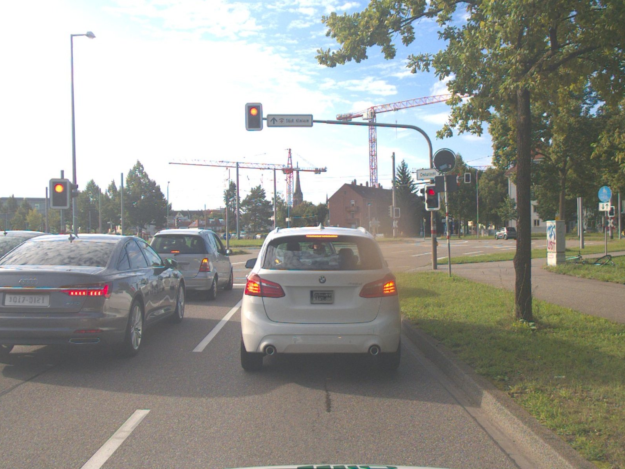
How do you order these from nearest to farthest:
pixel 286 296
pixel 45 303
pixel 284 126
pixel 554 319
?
pixel 286 296 < pixel 45 303 < pixel 554 319 < pixel 284 126

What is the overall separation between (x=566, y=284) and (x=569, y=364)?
30.7 feet

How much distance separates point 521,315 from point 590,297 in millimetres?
4226

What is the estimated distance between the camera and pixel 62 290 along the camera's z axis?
6.86 m

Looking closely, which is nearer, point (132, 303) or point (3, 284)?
point (3, 284)

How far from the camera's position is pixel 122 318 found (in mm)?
7242

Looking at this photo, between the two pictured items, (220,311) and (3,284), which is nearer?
(3,284)

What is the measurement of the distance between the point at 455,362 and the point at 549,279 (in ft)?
35.5

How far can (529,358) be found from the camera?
22.4 feet

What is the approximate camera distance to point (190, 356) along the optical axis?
7.85 meters

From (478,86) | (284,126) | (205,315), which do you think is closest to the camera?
(478,86)

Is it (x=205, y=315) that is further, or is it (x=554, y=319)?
(x=205, y=315)

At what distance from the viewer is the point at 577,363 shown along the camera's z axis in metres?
6.41

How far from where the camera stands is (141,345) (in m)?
7.82

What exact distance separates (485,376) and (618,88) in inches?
230

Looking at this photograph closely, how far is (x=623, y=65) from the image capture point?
29.7 ft

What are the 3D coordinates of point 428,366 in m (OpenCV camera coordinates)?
(1.34, 1.46, 7.32)

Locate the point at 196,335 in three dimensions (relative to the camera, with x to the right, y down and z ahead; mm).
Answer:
(-1742, 1451, 9488)

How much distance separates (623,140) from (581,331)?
5691 mm

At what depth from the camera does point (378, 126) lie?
2448 centimetres

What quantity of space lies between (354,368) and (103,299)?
2.88 m

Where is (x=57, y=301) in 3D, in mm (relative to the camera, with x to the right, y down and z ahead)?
(-2784, 695, 6890)

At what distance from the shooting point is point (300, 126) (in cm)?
2413
